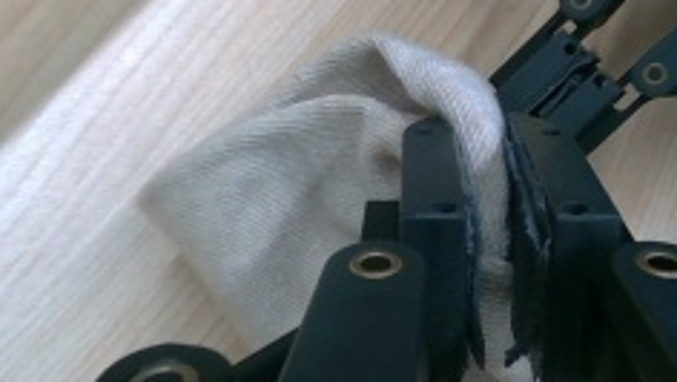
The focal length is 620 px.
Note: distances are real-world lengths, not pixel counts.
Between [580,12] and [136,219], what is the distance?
0.112m

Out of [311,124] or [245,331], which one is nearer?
[311,124]

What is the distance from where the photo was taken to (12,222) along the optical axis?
15.0 cm

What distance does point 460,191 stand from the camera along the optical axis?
3.36 inches

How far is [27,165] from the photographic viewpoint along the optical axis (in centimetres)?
15.5

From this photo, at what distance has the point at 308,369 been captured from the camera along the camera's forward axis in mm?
61

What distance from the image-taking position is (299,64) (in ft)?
0.570

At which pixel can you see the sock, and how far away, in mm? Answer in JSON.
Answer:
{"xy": [288, 176], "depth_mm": 117}

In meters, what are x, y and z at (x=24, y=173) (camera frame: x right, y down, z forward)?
(-0.070, -0.004, 0.154)

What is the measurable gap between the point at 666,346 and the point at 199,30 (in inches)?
5.79

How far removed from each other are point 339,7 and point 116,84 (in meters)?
0.064

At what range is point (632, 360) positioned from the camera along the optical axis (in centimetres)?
6.3

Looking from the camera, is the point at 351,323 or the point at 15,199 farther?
the point at 15,199

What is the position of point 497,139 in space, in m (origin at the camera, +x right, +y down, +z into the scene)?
(0.026, -0.008, 0.099)

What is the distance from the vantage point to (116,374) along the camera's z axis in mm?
66

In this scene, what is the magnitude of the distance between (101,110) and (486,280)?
11.0 centimetres

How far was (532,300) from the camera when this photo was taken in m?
0.084

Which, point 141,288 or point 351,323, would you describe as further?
point 141,288
